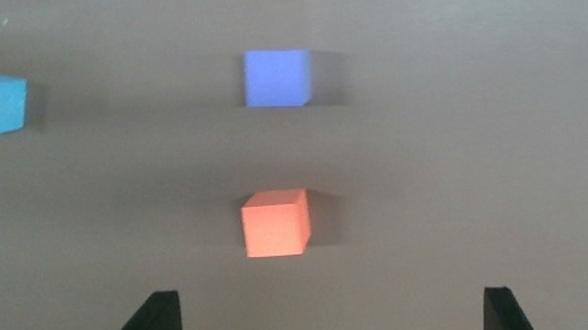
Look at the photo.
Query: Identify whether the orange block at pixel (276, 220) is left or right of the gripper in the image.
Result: Left
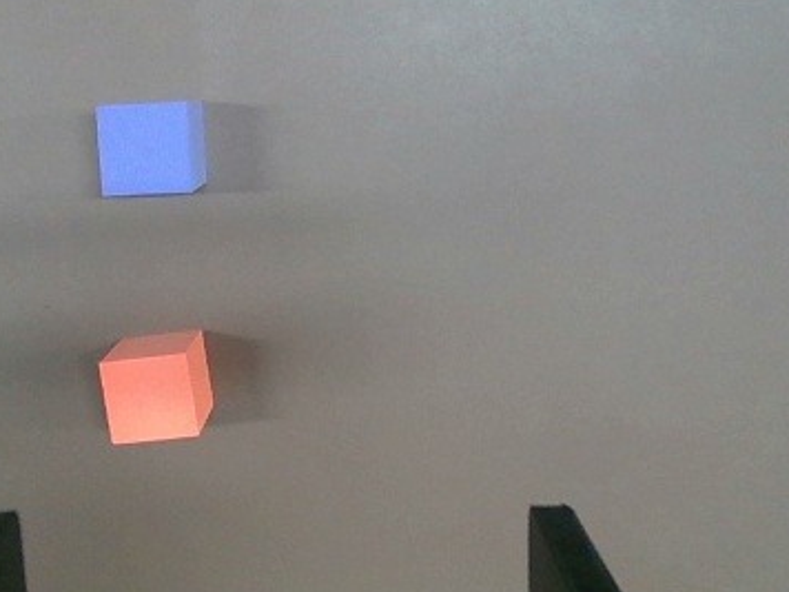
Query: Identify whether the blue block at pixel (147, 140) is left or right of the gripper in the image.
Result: Left
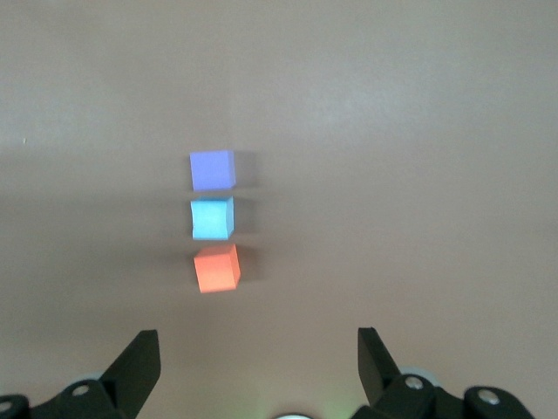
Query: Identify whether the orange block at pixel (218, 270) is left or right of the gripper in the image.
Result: Left
